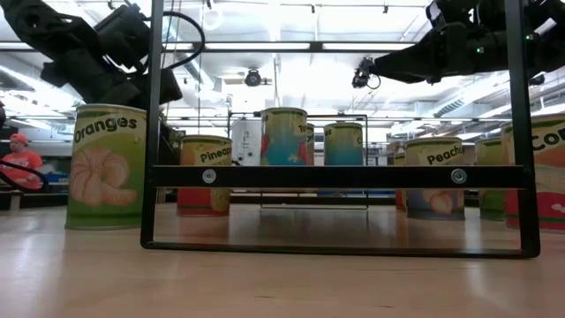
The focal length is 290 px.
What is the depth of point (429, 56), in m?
0.364
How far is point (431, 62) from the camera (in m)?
0.360
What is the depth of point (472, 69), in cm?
40.1
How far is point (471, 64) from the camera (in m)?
0.394
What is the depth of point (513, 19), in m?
0.396
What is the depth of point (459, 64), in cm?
33.5
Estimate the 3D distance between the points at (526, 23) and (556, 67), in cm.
8.0
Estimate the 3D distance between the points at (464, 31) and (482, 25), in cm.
14.1
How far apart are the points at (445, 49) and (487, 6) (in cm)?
14.3
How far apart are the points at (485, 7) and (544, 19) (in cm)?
7.0
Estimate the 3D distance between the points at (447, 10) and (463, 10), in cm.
2.0
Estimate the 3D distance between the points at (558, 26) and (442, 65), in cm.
16.1
